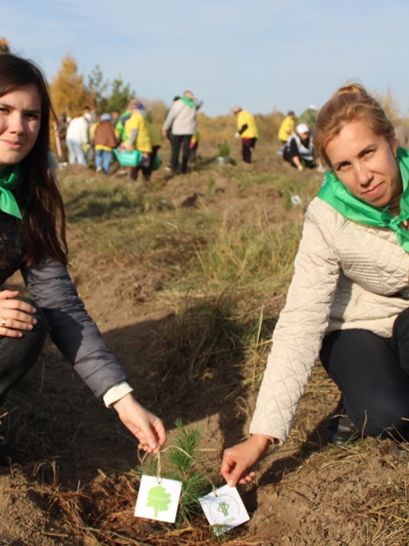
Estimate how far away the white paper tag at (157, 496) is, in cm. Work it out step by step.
Opposite edges: (163, 477), (154, 520)
True size: about 13.3 cm
Size in the image = sqrt((163 - 154)^2 + (520 - 477)^2) = 44 px
Focal length: about 640 px
Distance = focal length * true size / size in the image = 640 * 13.3 / 44 = 193.5 cm
